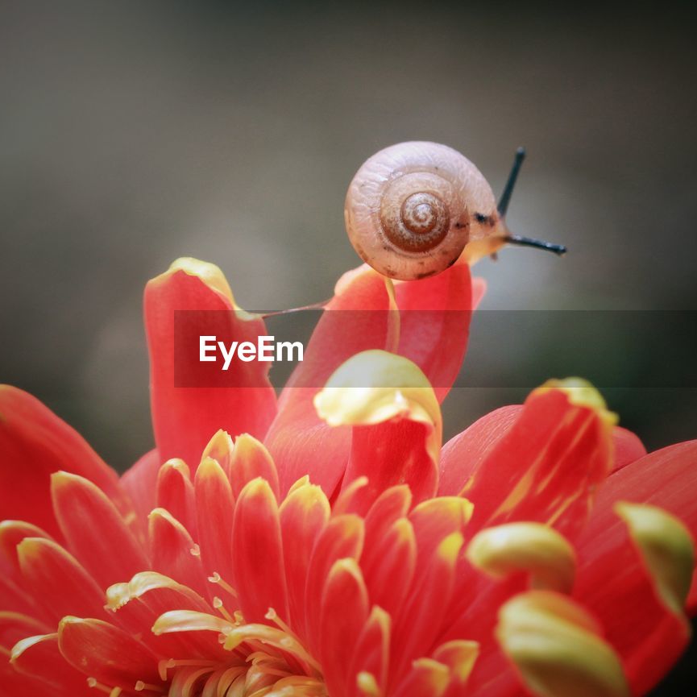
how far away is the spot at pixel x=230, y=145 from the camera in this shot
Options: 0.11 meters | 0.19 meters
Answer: 0.11 meters
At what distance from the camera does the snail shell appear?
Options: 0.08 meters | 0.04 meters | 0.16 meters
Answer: 0.08 meters
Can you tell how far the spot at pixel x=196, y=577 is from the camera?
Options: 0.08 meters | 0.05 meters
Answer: 0.08 meters
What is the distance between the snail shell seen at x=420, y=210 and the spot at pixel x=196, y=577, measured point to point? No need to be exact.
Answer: 0.03 meters
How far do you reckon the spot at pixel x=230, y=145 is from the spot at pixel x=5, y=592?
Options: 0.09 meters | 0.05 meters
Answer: 0.05 meters
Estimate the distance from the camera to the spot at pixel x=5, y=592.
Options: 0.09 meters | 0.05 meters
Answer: 0.09 meters
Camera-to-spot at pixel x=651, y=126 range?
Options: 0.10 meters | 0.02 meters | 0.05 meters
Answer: 0.10 meters
